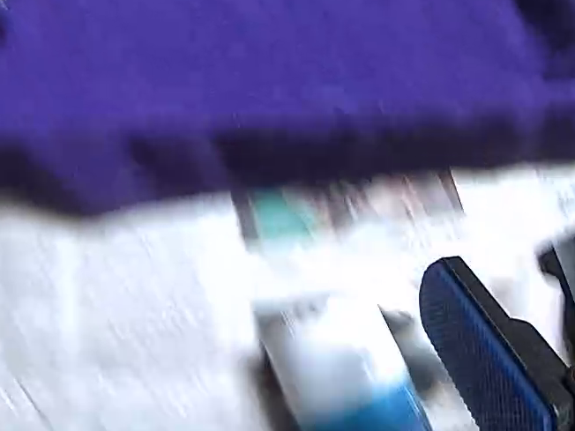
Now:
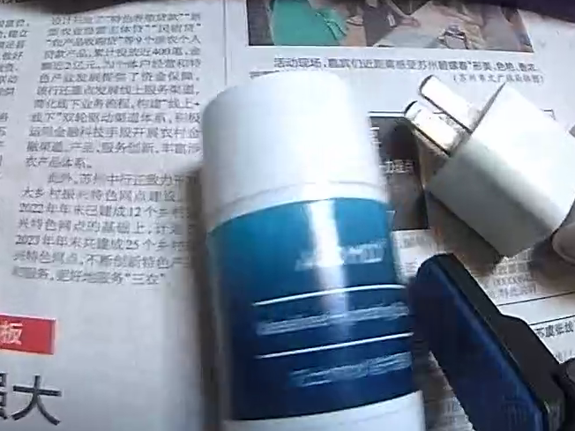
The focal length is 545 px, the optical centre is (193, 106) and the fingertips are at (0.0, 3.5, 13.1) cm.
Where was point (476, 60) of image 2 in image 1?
[416, 226]
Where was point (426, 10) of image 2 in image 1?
[375, 185]
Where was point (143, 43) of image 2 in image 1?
[159, 255]
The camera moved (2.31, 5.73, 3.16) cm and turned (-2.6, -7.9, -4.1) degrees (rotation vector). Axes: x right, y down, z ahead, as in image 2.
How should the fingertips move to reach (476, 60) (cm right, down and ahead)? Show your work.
In image 1: (416, 226)
Lens distortion: too large to triangulate
Estimated depth: about 14.0 cm
Right of the camera: about 8.1 cm
Down from the camera: about -1.3 cm
From the fingertips = (right, down, depth) - fingertips = (8.1, -1.3, 14.0) - (0.0, 3.5, 13.1) = (8.1, -4.8, 0.9) cm
Between the fingers? no
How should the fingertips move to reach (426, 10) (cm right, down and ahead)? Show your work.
In image 1: (375, 185)
Lens distortion: too large to triangulate
Estimated depth: about 14.9 cm
Right of the camera: about 6.9 cm
Down from the camera: about -2.9 cm
From the fingertips = (right, down, depth) - fingertips = (6.9, -2.9, 14.9) - (0.0, 3.5, 13.1) = (6.9, -6.4, 1.8) cm
Between the fingers? no
